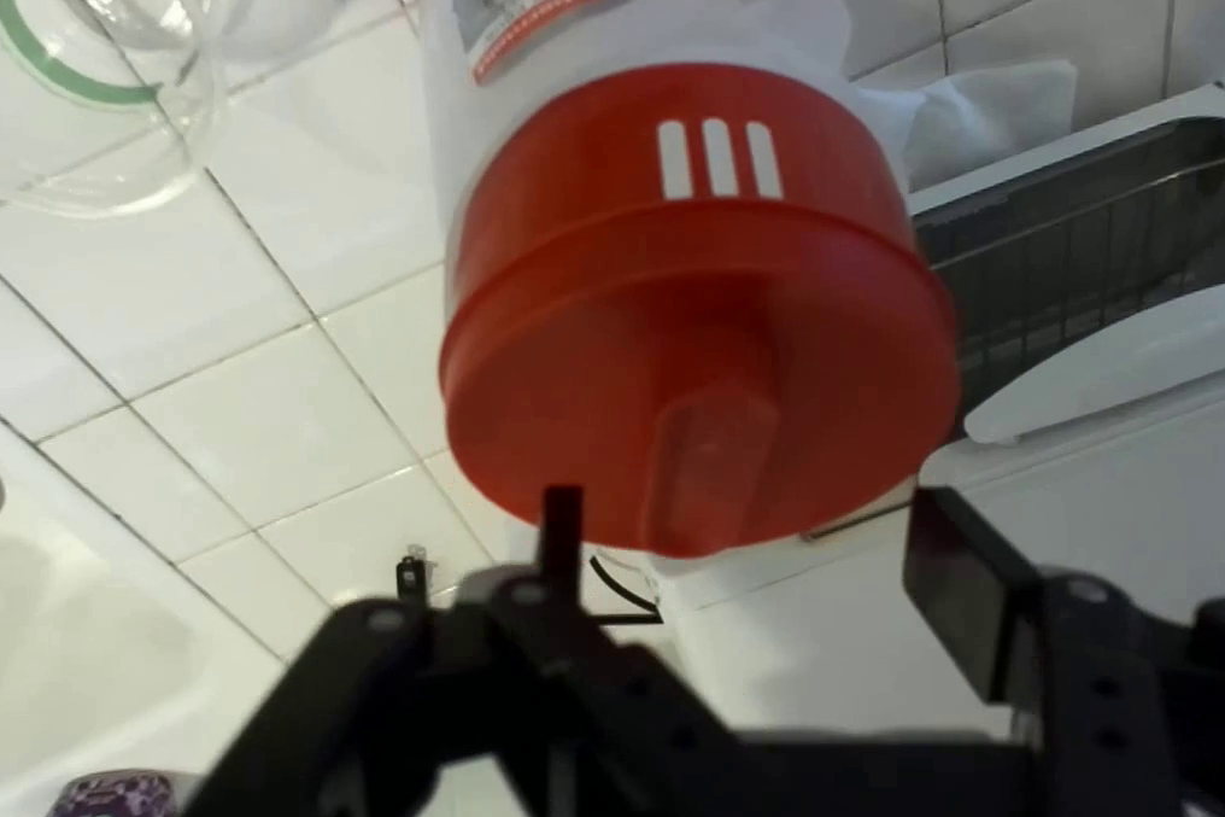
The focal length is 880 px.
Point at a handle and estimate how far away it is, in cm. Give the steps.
Pixel: (1218, 327)
Edges: (1148, 310), (1174, 385)
Size in pixels = √((1174 − 1148)² + (385 − 310)²) = 79 px
True size ≈ 2.7 cm
Depth = focal length × true size / size in pixels = 880 × 2.7 / 79 = 30.1 cm
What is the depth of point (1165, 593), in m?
0.38
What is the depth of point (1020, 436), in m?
0.31
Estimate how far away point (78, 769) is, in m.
0.66
